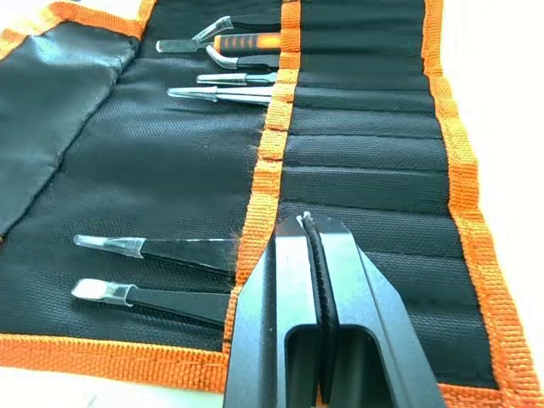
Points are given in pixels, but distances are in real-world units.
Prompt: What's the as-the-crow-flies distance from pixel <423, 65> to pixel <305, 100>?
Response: 6.5 cm

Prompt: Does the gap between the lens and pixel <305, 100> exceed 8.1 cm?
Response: Yes

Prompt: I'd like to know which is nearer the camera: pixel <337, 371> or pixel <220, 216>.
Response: Pixel <337, 371>

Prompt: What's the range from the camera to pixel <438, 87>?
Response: 15.3 cm

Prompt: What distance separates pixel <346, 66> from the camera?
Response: 16.6 cm

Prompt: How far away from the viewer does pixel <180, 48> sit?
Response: 18.5 cm

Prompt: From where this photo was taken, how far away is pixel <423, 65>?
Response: 16.5 cm

